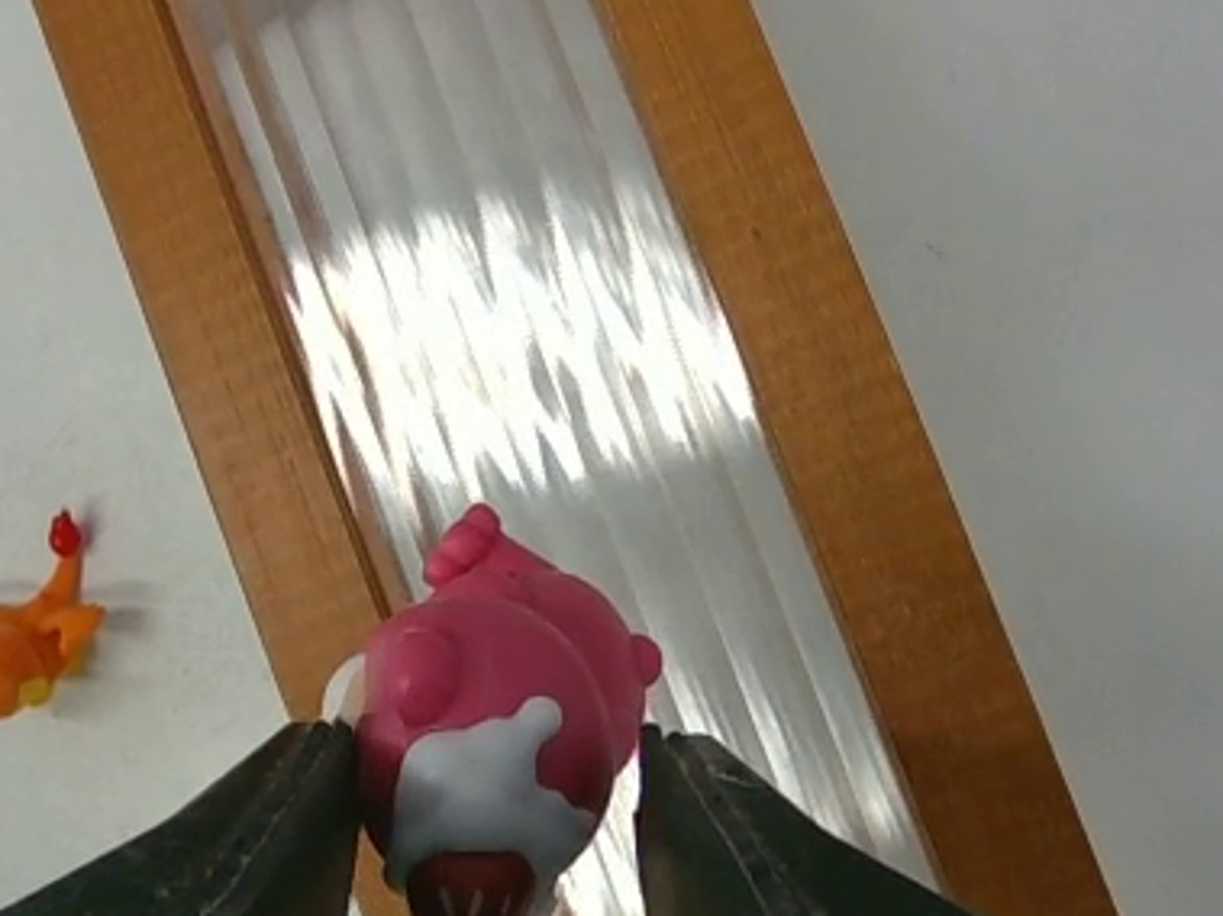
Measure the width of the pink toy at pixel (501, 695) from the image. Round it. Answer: 3 centimeters
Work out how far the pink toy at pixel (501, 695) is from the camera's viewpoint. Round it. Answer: 14 centimeters
